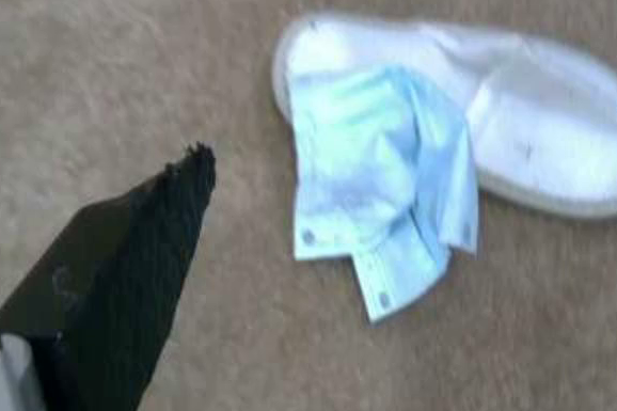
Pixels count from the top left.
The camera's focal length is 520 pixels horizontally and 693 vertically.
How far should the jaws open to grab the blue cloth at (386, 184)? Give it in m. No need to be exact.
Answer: Approx. 0.10m.
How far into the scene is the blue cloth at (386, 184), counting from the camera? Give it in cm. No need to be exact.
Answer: Approx. 30cm.
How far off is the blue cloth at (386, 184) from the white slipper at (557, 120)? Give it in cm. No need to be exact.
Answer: Approx. 13cm.
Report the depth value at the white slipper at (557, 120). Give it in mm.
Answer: Approx. 351mm.
